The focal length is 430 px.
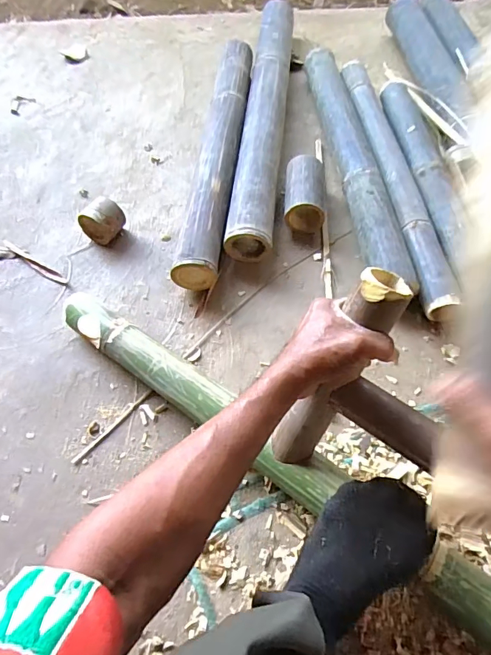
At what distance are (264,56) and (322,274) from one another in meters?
0.56

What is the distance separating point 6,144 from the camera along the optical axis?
963 millimetres

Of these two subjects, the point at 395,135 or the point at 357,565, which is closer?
the point at 357,565

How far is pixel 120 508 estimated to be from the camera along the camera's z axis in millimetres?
294

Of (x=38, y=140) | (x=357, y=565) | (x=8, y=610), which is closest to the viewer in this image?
(x=8, y=610)

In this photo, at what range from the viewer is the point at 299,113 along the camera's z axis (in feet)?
3.26

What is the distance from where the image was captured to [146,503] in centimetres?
30.0

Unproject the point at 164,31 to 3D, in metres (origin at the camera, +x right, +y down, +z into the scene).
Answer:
(-0.221, -0.804, 1.175)

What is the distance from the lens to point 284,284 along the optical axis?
75.7cm

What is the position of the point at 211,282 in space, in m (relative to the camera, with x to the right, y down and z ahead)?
(-0.057, -0.077, 0.733)

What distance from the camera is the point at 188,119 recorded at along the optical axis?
3.217ft

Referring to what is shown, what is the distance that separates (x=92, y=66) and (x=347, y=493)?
1.16 m

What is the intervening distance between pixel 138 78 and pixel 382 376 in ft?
3.03

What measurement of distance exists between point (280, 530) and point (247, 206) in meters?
0.51

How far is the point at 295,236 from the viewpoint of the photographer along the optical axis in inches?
32.09

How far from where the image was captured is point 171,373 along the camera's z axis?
61.6 cm

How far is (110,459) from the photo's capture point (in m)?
0.63

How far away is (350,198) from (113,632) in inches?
28.79

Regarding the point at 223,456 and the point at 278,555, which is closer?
the point at 223,456

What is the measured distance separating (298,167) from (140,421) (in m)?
0.53

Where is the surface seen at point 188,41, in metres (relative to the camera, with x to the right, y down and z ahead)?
(-0.153, -0.762, 1.150)

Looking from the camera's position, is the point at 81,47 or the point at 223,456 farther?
the point at 81,47

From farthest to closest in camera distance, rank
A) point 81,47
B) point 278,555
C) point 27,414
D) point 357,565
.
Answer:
point 81,47 → point 27,414 → point 278,555 → point 357,565
